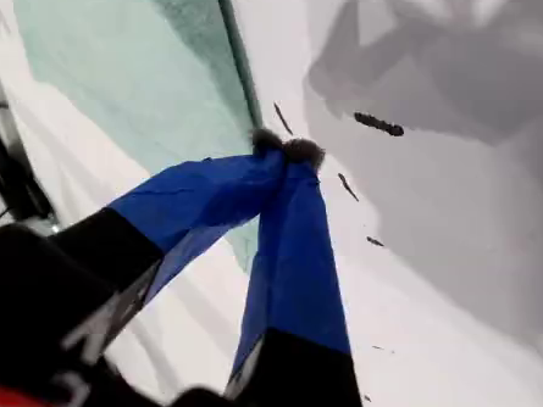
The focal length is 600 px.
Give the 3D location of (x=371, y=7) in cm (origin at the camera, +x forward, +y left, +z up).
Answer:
(15.0, -2.5, 4.8)

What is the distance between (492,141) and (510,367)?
6.1 centimetres

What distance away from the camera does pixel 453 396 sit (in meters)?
0.178

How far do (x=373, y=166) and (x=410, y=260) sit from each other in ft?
0.095

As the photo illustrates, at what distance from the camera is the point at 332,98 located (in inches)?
6.83

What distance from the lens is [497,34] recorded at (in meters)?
0.125

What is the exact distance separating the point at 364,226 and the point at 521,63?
0.073m

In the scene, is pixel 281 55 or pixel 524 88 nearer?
pixel 524 88

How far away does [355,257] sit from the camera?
0.192m

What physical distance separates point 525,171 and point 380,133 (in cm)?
4.2

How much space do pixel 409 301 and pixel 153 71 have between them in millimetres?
148

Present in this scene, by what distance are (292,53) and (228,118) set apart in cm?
4.7

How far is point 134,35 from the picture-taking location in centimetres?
25.8

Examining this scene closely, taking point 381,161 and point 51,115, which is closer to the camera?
point 381,161

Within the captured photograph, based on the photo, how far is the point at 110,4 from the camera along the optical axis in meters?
0.266

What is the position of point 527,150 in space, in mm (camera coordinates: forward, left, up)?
(129, -55, 11)

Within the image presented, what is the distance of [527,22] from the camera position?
4.70 inches

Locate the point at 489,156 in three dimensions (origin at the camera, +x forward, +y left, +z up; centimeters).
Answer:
(13.7, -5.0, 1.1)

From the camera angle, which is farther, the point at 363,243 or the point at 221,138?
the point at 221,138

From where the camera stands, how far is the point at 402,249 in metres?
0.173

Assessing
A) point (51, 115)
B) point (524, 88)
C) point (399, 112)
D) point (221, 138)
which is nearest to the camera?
point (524, 88)

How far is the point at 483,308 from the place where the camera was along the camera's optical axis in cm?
15.5

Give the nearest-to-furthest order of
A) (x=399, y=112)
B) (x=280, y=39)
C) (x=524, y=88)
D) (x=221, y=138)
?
(x=524, y=88), (x=399, y=112), (x=280, y=39), (x=221, y=138)
